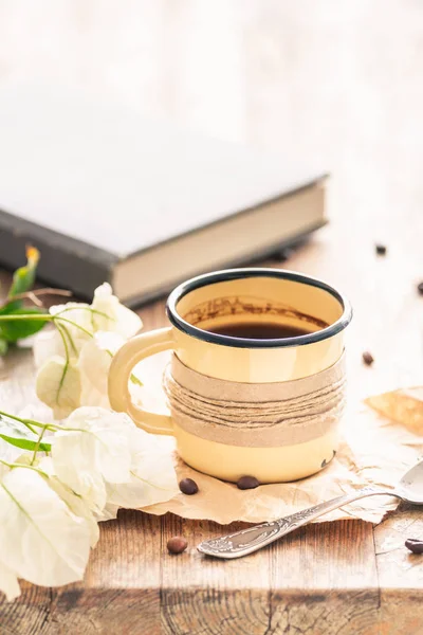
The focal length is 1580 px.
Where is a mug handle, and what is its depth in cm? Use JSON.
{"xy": [125, 373], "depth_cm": 70.2}
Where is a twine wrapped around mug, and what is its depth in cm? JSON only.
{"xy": [256, 406], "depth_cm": 67.6}
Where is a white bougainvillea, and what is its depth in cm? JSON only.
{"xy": [81, 351], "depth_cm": 71.4}
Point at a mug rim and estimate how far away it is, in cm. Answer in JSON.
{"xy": [251, 341], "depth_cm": 66.4}
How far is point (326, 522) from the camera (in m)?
0.67
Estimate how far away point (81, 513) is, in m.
0.63
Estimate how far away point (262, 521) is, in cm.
67.2
